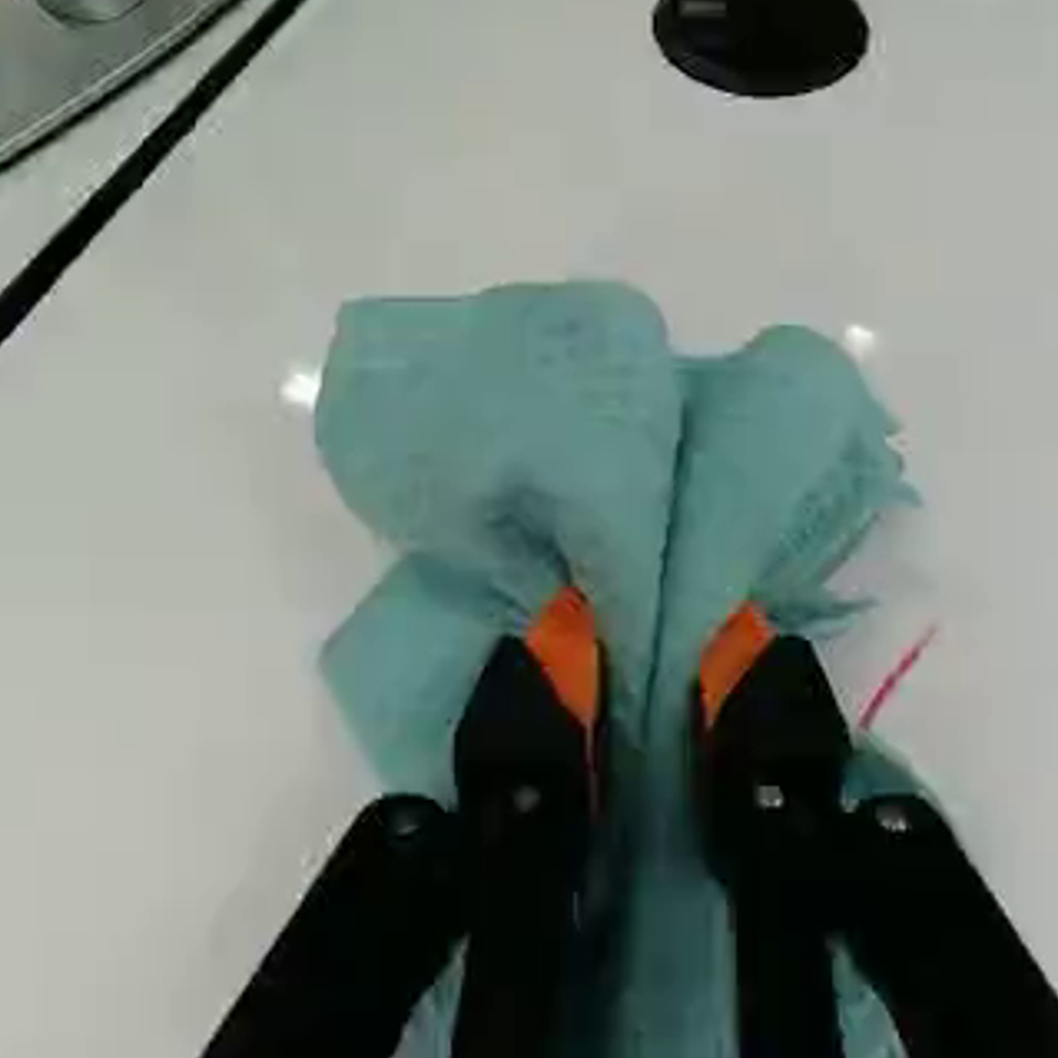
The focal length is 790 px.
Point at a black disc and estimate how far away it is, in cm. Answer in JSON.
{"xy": [741, 24], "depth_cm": 31.2}
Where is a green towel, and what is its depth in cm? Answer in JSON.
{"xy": [674, 512], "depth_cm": 16.0}
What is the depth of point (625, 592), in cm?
15.0
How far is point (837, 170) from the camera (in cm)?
27.5
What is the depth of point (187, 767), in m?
0.19
